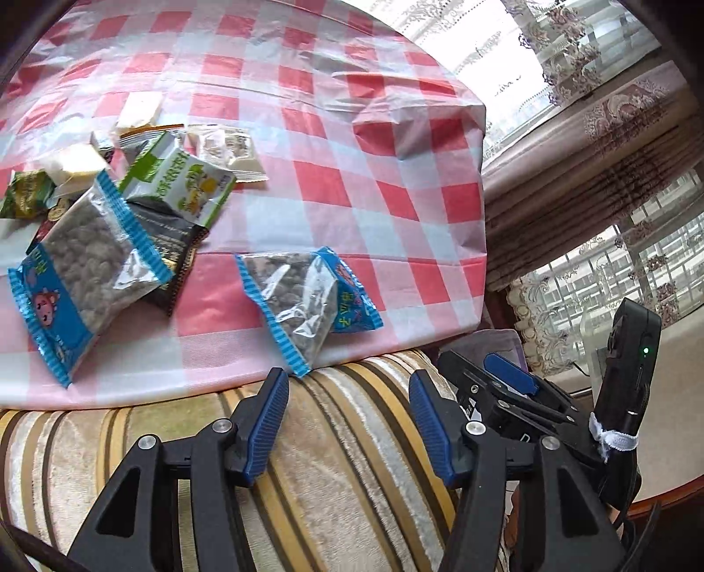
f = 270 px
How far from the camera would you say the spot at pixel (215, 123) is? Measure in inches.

8 in.

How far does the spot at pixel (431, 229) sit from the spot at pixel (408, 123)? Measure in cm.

It's about 16 cm.

